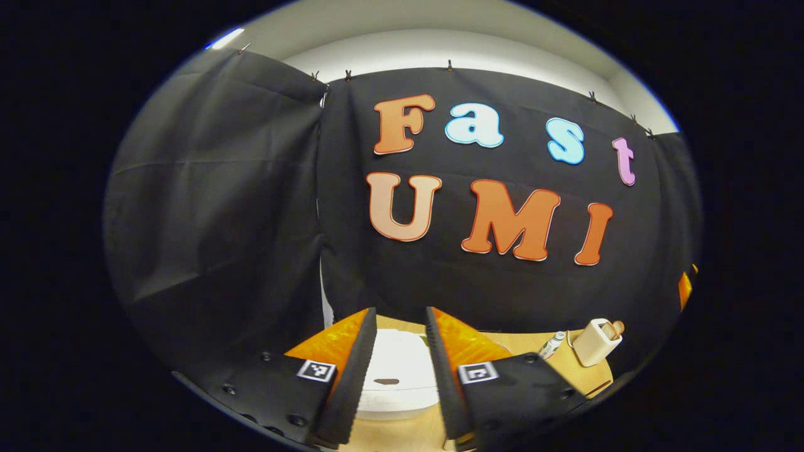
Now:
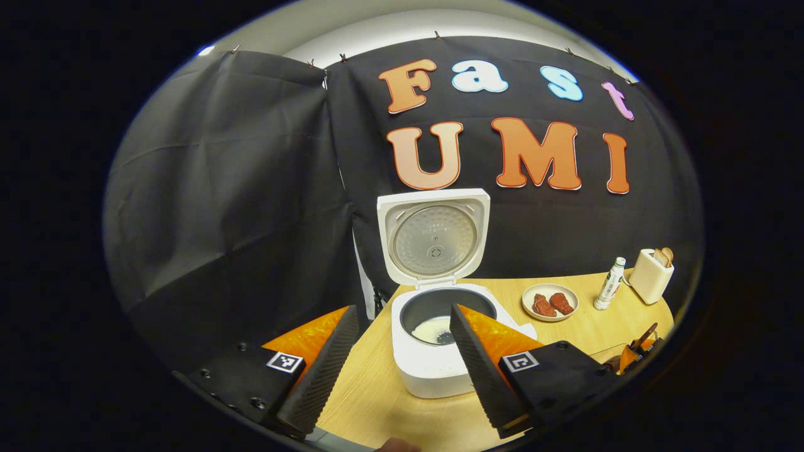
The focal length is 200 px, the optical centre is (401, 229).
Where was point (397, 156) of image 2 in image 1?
[372, 200]
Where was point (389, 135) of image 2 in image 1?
[369, 177]
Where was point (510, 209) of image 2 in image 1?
[471, 270]
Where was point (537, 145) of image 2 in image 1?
[512, 214]
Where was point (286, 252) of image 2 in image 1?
[253, 276]
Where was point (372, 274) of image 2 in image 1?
[333, 302]
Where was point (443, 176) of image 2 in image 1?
[412, 230]
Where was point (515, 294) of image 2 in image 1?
hidden
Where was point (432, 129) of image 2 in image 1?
[411, 180]
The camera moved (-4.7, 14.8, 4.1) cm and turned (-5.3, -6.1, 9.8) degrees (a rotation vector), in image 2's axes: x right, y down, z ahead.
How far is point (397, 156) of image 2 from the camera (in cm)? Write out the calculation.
In image 1: (372, 200)
Lens distortion: too large to triangulate
Depth ≈ 84.0 cm
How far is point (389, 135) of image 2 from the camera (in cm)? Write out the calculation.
In image 1: (369, 177)
Lens distortion: too large to triangulate
Depth ≈ 82.1 cm
